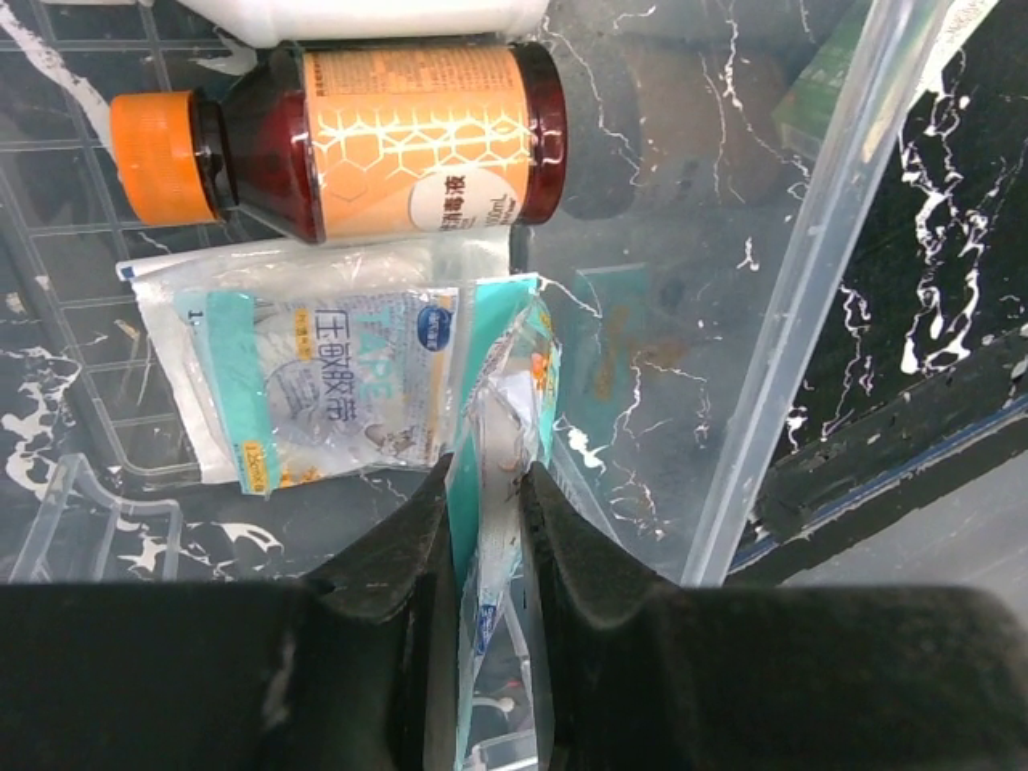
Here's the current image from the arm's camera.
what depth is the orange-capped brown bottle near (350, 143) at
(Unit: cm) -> Its depth is about 13.4 centimeters.
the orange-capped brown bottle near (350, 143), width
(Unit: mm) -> I'd say 40 millimeters.
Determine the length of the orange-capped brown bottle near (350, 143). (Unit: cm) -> About 9.8 centimeters.
